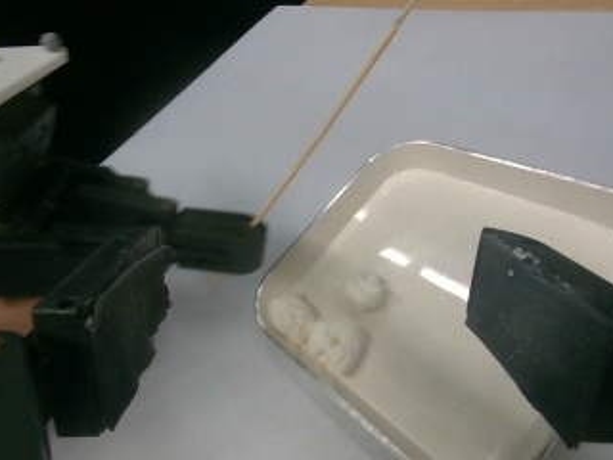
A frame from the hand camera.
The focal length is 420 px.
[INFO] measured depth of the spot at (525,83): 11 in
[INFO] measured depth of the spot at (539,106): 11 in
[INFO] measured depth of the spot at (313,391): 8 in
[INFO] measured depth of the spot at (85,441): 10 in
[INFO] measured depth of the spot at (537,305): 3 in
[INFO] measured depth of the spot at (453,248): 9 in
